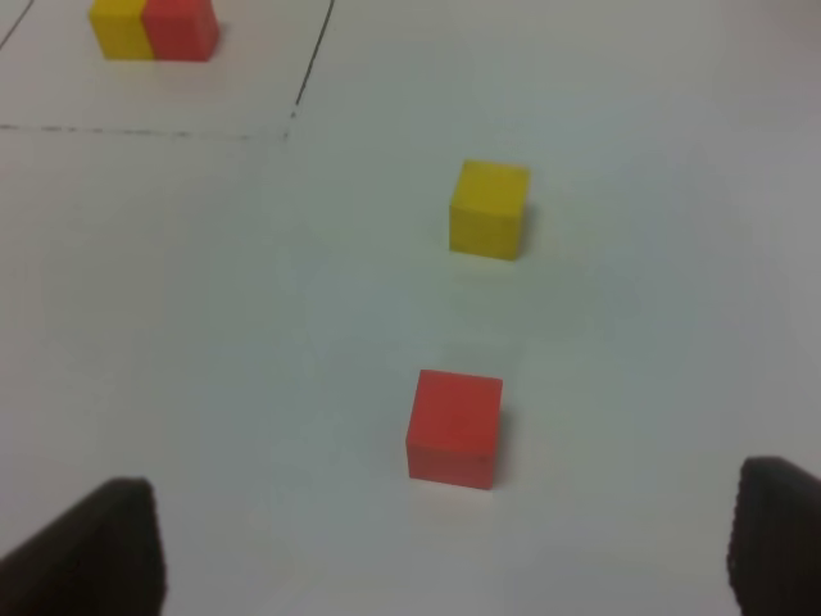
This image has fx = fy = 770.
Q: If you had to nudge the yellow cube near (491, 189) out of the gripper's reach, which direction, right or left, in the camera frame would you nudge it?
A: right
Q: If the image were displayed upside down on a monitor, which of the yellow cube near (491, 189) or the red cube near (452, 439) would a viewer see further down the screen?
A: the yellow cube
